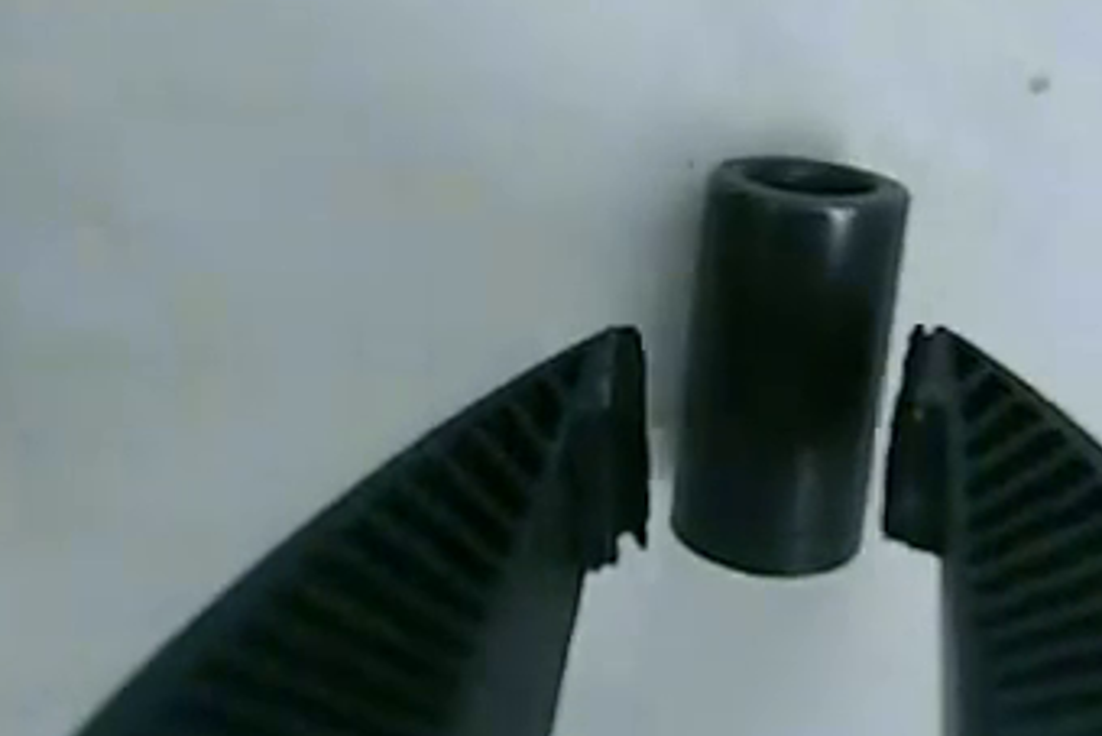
the upright sleeve real width (centimeters) ... 1.7
true length of the upright sleeve (centimeters) ... 3.6
the upright sleeve camera distance (centimeters) ... 11.9
